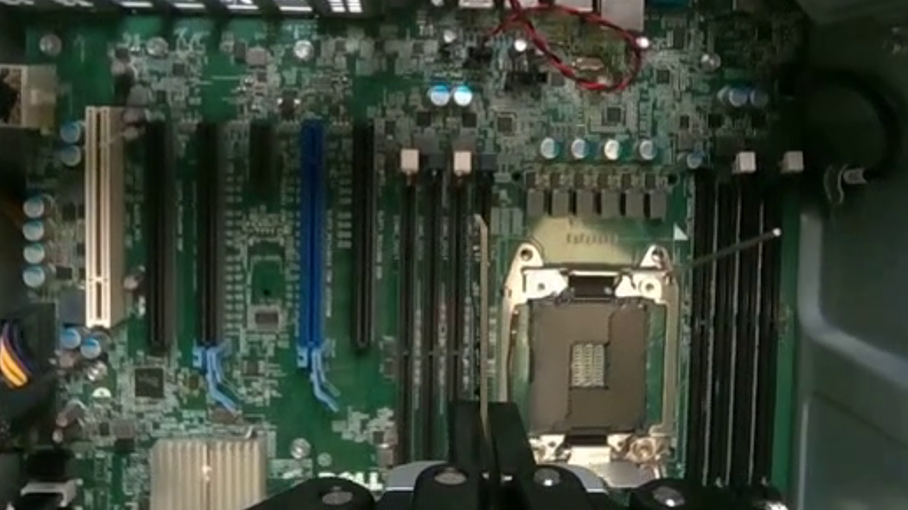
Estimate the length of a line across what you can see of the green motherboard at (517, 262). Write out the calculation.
Real span ≈ 32.0 cm
Edges: (34, 298), (794, 242)
Span in the image = √((794 − 34)² + (298 − 242)²) = 762 px
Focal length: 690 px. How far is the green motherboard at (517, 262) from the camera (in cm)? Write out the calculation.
Depth = focal length × real span / span in the image = 690 × 32.0 / 762 = 29.0 cm
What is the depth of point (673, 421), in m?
0.296
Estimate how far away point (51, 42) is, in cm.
27.4
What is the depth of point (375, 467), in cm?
29.0
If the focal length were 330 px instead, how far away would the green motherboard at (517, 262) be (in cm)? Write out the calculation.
Depth = focal length × real span / span in the image = 330 × 32.0 / 762 = 13.9 cm
